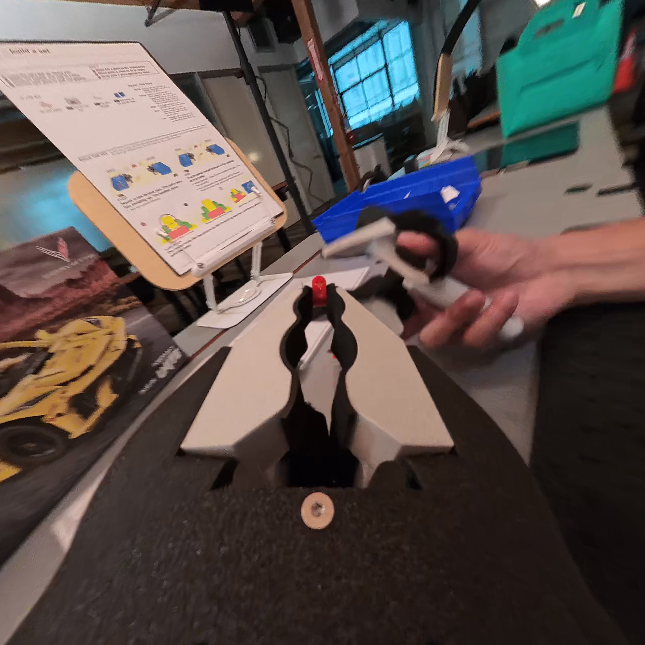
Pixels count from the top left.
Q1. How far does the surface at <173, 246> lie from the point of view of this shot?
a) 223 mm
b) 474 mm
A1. b)

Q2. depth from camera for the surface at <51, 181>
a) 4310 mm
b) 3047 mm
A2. b)

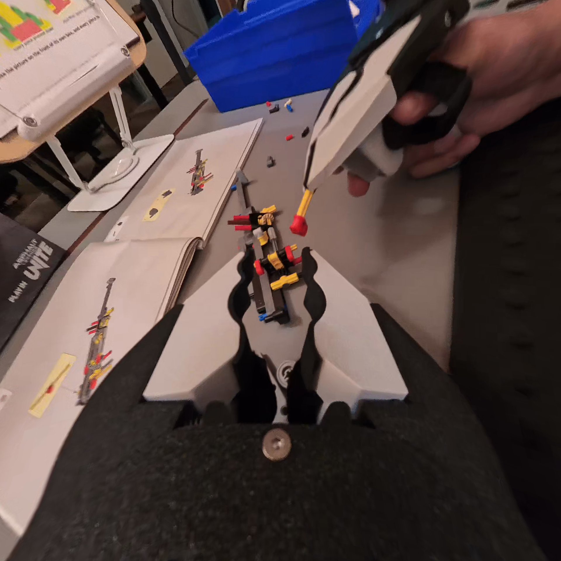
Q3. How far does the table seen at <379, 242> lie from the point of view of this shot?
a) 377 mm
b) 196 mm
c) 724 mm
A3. b)

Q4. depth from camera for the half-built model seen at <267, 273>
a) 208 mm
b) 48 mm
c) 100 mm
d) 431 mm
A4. a)

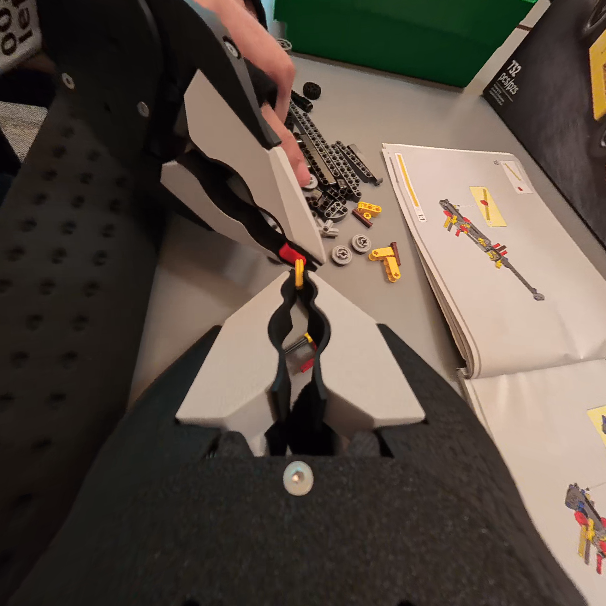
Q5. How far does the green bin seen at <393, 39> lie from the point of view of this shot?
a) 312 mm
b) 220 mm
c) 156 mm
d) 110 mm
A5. a)

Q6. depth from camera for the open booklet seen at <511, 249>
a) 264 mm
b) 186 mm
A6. a)

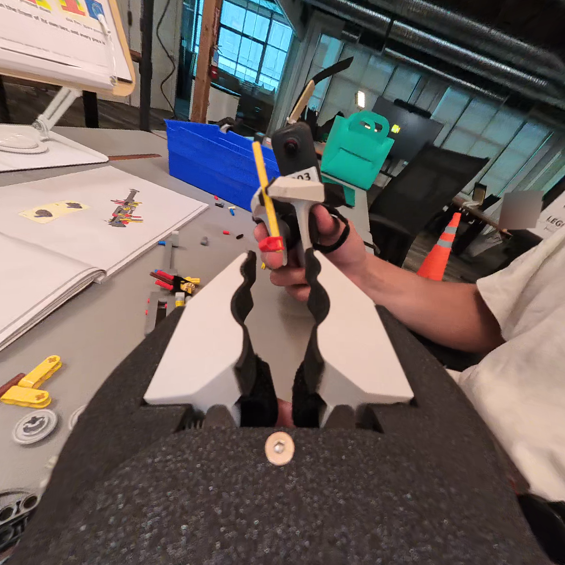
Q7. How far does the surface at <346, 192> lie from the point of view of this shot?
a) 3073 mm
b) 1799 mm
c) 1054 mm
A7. c)

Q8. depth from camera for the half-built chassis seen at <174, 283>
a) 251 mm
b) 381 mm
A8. a)

